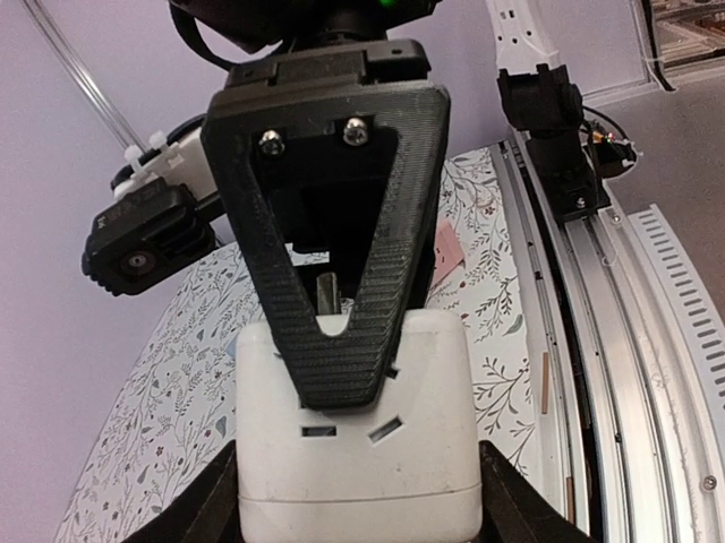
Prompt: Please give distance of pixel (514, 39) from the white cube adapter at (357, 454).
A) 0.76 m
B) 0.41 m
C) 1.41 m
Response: B

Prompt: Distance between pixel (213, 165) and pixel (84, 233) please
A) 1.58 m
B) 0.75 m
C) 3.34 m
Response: B

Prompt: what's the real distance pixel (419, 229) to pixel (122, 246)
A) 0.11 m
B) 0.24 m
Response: A

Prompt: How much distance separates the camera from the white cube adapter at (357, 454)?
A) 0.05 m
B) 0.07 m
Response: B

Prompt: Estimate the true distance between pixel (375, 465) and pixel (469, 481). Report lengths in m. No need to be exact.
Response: 0.02 m.

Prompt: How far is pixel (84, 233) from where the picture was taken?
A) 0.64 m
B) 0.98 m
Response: A

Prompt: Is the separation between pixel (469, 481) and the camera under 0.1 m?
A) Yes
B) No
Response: A

